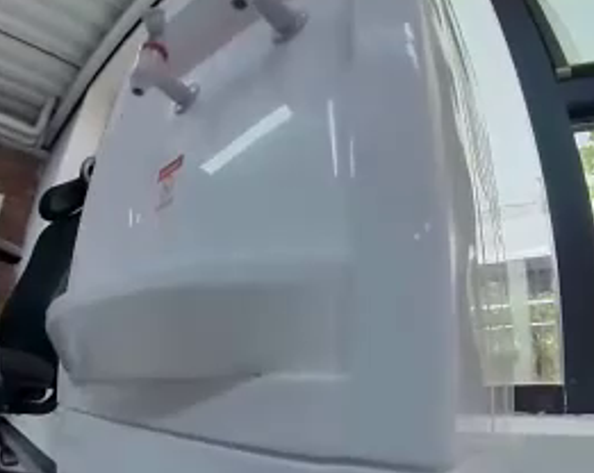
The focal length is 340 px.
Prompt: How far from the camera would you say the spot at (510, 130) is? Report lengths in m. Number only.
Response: 0.714

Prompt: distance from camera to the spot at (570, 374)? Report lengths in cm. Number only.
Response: 42.0

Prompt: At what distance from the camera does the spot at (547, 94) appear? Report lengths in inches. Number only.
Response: 25.6

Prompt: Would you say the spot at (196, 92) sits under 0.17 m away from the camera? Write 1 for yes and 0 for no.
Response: 0

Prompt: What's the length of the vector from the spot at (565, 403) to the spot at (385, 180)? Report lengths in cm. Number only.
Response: 55.2

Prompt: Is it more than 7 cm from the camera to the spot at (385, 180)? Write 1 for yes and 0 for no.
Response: 1

